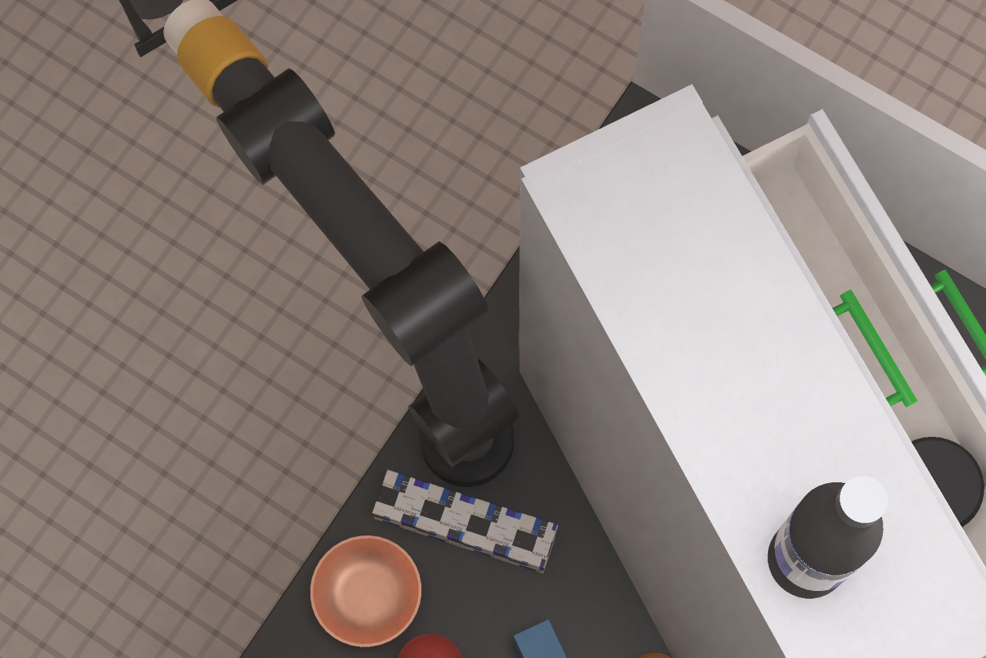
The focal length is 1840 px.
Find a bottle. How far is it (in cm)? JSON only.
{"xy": [828, 536], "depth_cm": 120.8}
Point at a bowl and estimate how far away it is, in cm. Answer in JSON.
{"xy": [365, 591], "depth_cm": 196.4}
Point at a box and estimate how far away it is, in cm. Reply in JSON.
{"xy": [465, 522], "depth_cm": 194.9}
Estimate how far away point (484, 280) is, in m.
2.81
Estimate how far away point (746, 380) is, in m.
1.41
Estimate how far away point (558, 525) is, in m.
1.99
